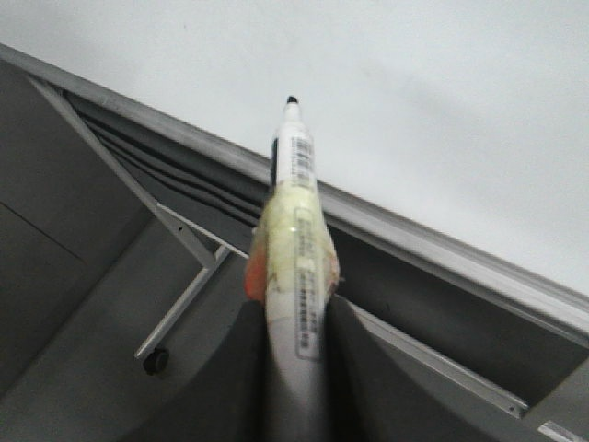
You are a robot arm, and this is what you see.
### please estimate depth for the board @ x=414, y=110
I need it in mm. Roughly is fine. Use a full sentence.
Judging by eye, the board @ x=414, y=110 is 248 mm from the camera.

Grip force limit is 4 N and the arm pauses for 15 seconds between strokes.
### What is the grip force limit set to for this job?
4 N

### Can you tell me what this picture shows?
A white marker with a dark tip is held up in front of a large white board, with a metal stand on a wheel and a grey floor below.

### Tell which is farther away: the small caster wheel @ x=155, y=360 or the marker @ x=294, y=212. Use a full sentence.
Of the small caster wheel @ x=155, y=360 and the marker @ x=294, y=212, the one with the larger depth is the small caster wheel.

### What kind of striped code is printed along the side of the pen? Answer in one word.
Barcode

